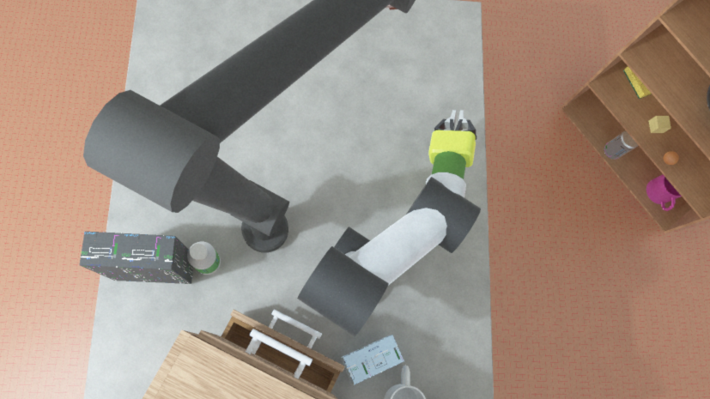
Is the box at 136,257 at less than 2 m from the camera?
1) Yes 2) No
1
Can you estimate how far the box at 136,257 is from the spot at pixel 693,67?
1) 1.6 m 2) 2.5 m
1
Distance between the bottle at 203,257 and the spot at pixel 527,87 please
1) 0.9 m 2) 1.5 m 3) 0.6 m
2
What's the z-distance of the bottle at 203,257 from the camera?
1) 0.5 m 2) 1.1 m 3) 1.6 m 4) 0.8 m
2
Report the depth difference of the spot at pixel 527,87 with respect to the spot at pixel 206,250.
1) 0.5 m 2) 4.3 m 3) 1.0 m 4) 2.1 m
3
